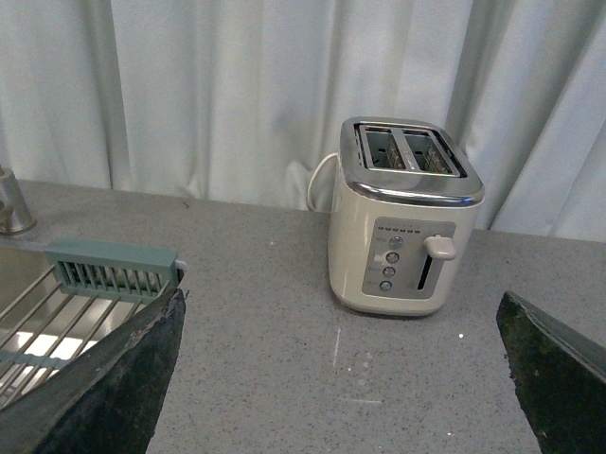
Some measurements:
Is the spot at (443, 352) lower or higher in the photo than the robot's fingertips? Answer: The spot at (443, 352) is lower in the photo.
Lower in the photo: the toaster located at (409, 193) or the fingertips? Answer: The fingertips are lower in the photo.
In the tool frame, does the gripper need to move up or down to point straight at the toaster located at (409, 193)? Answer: Go down.
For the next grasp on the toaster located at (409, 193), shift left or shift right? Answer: From what I can see, right.
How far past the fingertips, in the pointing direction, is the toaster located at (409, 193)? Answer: Roughly 10.4 in.
